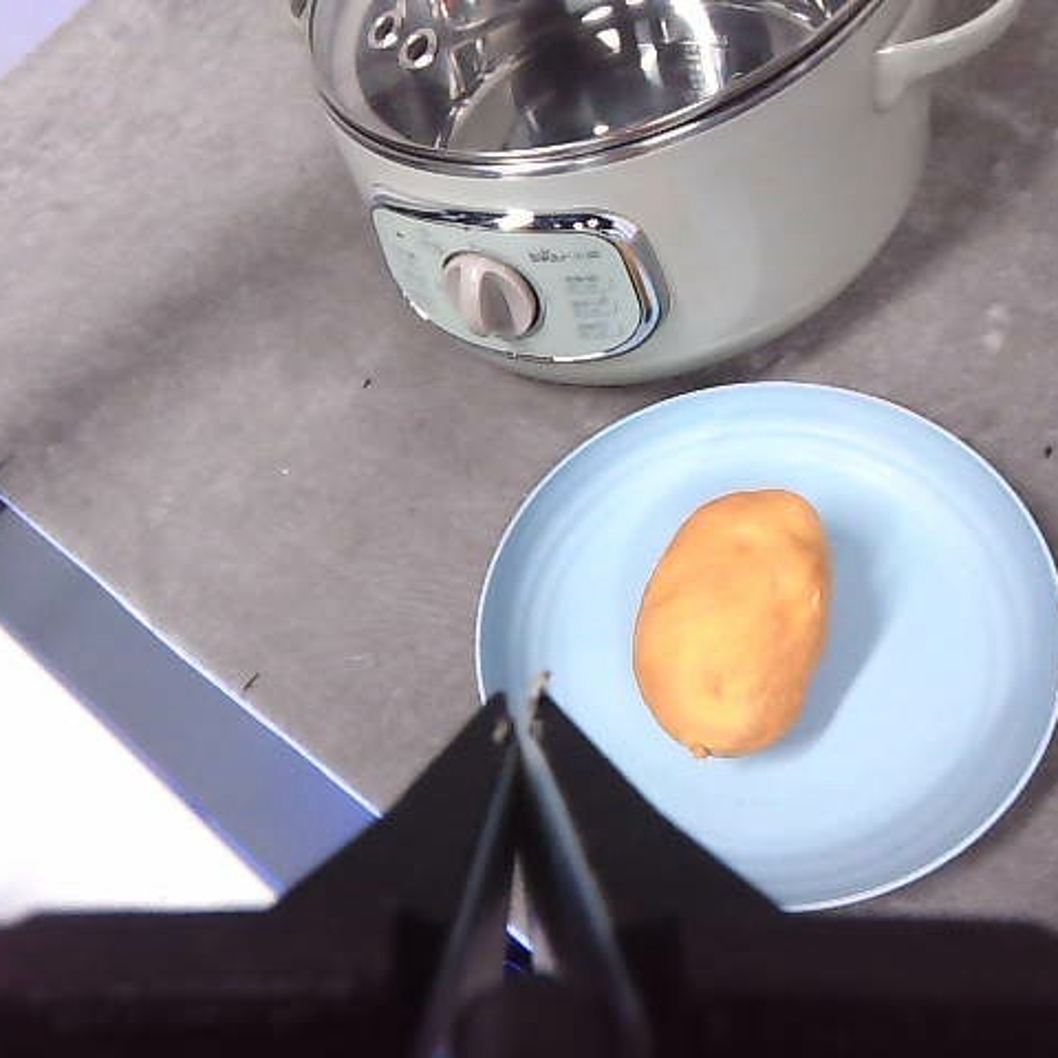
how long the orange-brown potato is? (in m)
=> 0.088 m
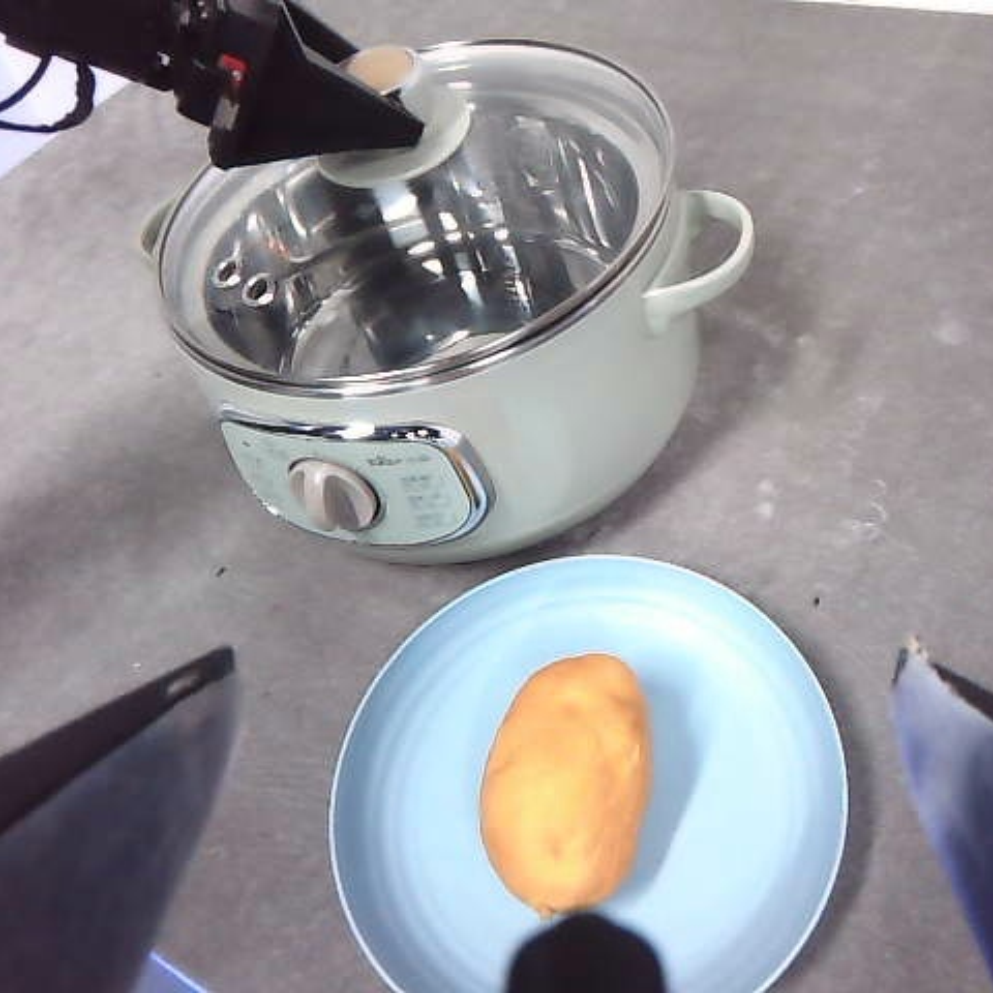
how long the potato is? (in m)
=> 0.088 m
